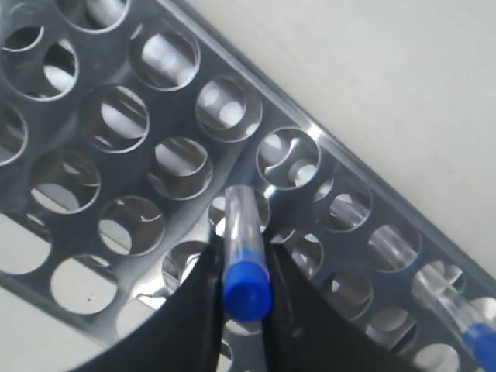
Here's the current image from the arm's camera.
Operator: What's the depth to the mid-rack blue-capped tube? (Unit: cm)
Robot: 11.5 cm
Operator: Please work out how wide the mid-rack blue-capped tube is. (Unit: cm)
Robot: 1.1 cm
